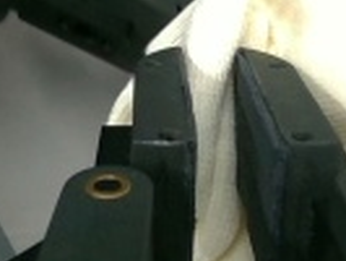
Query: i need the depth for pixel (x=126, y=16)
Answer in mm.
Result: 113 mm
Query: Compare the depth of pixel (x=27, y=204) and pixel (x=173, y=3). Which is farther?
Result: pixel (x=27, y=204)
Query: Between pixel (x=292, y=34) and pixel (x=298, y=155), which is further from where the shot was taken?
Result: pixel (x=292, y=34)
